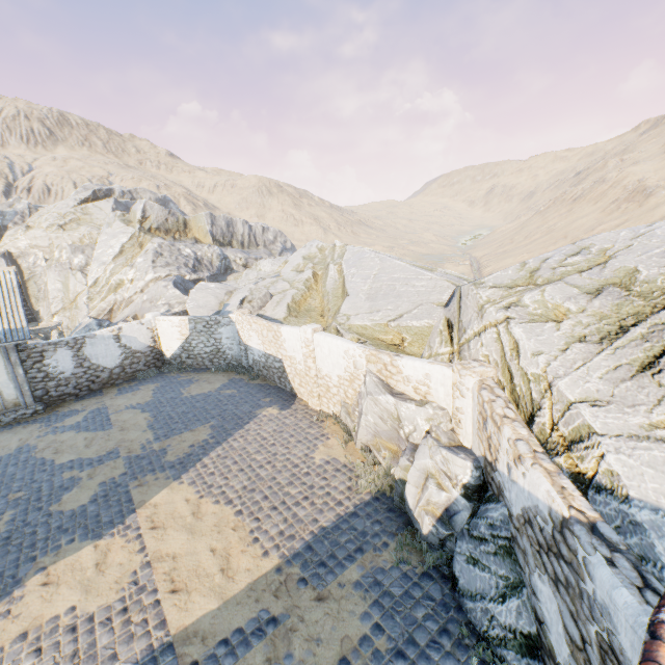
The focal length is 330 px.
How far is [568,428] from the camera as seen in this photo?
5.57 meters

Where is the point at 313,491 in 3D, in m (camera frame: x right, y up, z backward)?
(-0.50, -4.11, -8.56)

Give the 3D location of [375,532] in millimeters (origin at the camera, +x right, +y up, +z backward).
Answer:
(934, -4331, -7199)

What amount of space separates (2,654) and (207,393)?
400 inches

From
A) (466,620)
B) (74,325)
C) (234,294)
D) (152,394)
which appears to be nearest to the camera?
(466,620)

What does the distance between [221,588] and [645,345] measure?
9.09m

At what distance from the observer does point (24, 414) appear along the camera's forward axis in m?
14.6

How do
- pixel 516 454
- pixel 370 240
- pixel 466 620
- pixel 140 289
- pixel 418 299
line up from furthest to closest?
1. pixel 370 240
2. pixel 140 289
3. pixel 418 299
4. pixel 466 620
5. pixel 516 454

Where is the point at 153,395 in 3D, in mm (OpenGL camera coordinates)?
(-8490, -2978, -15750)

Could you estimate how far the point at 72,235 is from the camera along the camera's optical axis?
37906mm

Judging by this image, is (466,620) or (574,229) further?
(574,229)

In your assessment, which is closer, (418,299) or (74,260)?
(418,299)

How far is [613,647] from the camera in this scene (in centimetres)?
293

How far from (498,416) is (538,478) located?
1499mm

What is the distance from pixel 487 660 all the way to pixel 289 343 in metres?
10.6

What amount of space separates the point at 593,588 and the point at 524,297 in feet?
21.3

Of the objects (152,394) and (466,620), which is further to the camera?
(152,394)

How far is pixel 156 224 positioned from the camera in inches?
1412

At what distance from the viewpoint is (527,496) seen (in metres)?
4.61

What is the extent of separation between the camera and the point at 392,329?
1296 centimetres

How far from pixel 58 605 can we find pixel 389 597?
6.21 meters

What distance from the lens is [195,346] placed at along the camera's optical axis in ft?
61.6

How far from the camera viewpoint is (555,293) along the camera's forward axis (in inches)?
320
